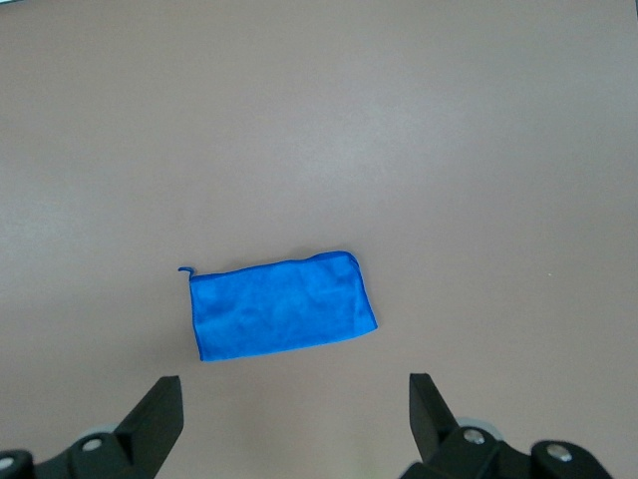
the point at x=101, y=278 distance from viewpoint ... 626 millimetres
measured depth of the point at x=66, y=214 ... 612 millimetres
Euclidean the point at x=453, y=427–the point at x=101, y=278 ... 649 millimetres
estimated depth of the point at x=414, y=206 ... 624 millimetres
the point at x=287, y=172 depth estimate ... 613 millimetres
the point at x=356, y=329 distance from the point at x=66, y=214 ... 504 millimetres
